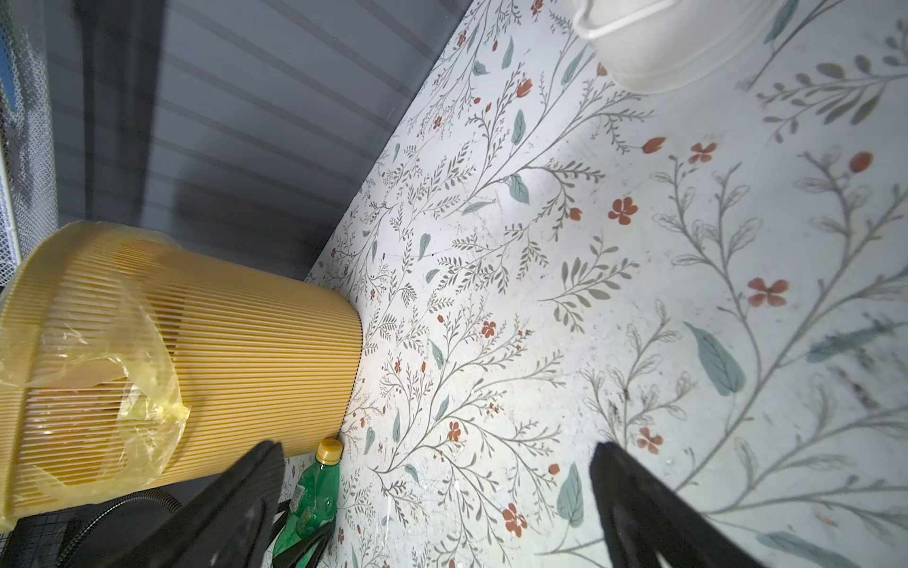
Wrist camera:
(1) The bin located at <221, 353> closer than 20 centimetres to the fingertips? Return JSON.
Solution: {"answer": false}
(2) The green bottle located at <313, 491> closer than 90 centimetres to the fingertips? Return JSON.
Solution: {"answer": true}
